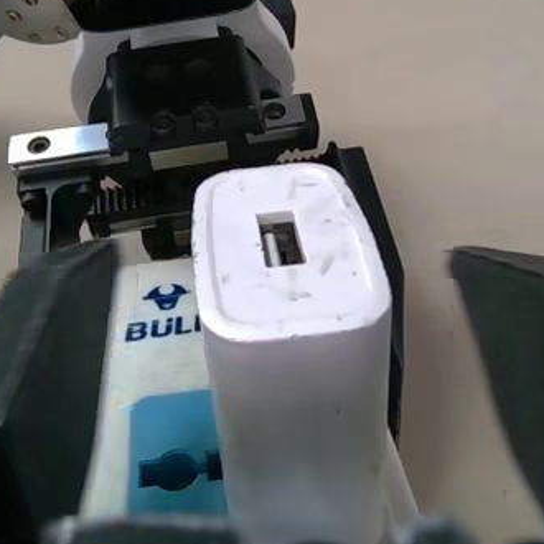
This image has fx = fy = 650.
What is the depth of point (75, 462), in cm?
8.2
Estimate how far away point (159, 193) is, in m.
0.174
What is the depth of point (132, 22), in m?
0.155
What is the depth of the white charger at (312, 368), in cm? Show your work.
True size ≈ 2.4 cm
Opposite edges: (210, 377), (388, 363)
Size in pixels = √((388 - 210)² + (377 - 363)²) = 179 px
Distance from the camera = focal length × true size / size in pixels = 650 × 2.4 / 179 = 8.7 cm
